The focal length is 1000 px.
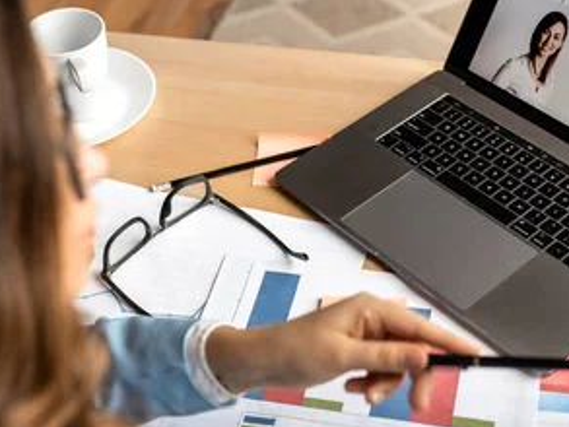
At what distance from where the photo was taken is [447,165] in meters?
1.00

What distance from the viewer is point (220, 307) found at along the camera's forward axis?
2.98ft

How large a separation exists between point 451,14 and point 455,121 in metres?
1.30

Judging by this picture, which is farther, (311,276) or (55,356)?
(311,276)

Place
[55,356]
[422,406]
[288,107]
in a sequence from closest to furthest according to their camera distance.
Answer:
[55,356], [422,406], [288,107]

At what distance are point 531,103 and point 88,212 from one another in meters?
0.52

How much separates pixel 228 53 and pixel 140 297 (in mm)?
372

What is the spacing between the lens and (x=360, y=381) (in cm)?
80

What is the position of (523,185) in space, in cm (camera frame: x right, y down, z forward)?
(23, -3, 97)

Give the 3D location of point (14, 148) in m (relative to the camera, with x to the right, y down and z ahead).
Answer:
(-0.13, -0.03, 0.50)

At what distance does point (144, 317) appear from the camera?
34.1 inches

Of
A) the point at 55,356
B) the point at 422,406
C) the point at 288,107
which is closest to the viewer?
the point at 55,356

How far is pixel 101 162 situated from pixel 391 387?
0.29 m

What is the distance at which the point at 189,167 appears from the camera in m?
1.04

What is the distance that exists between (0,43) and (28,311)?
5.4 inches

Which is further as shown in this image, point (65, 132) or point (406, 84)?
point (406, 84)

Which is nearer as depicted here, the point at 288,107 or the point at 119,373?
the point at 119,373

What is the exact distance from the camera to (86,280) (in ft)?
3.08

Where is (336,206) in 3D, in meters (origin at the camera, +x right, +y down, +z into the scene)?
(0.05, -0.01, 0.98)

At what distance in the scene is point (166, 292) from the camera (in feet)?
3.04

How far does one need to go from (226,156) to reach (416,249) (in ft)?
0.79

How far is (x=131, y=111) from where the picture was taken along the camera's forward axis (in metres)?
1.10

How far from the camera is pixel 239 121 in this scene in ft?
3.58
